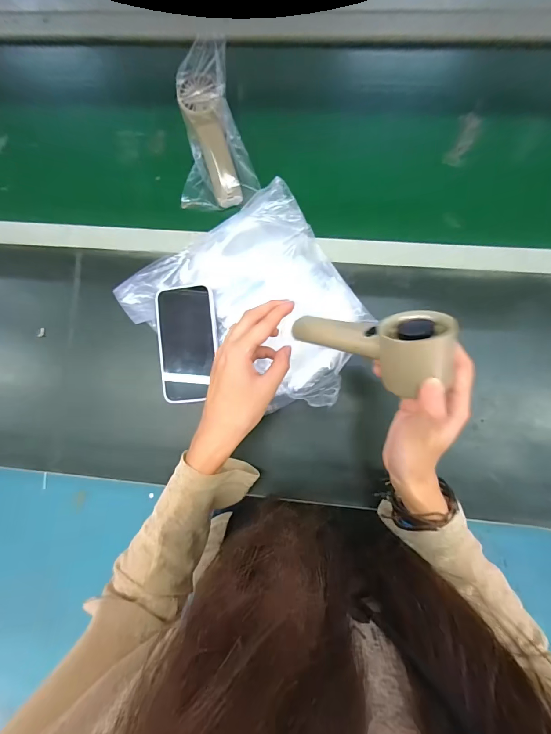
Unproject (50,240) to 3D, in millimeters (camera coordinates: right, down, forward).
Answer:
(-315, -177, 490)

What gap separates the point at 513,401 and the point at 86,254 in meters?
0.582

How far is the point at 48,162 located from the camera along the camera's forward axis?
73.9cm

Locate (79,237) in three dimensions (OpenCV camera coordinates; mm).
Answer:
(-279, -185, 498)

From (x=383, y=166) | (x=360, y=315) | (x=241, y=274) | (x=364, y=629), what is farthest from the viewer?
(x=383, y=166)

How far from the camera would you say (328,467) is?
0.448 metres

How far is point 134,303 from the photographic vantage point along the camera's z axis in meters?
0.449

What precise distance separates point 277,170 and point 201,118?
0.418 ft

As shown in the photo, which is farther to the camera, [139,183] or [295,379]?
[139,183]

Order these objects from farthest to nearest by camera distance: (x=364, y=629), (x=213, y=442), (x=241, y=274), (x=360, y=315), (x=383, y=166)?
1. (x=383, y=166)
2. (x=241, y=274)
3. (x=360, y=315)
4. (x=213, y=442)
5. (x=364, y=629)

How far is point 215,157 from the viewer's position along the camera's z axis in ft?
1.446

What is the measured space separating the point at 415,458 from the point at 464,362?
0.090 metres

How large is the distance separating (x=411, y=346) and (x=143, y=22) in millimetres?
684

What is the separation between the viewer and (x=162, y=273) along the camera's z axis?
0.464 meters

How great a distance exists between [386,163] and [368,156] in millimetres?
27

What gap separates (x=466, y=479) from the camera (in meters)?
0.432

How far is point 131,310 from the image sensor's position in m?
0.445

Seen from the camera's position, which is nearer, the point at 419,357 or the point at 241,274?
the point at 419,357

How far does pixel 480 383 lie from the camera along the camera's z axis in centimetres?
42.6

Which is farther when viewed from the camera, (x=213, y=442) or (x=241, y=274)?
(x=241, y=274)

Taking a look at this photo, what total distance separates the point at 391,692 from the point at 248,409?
0.699ft

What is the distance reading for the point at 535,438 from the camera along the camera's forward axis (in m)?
0.412

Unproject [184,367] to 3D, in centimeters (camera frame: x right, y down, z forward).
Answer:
(-11.5, 0.1, 44.3)
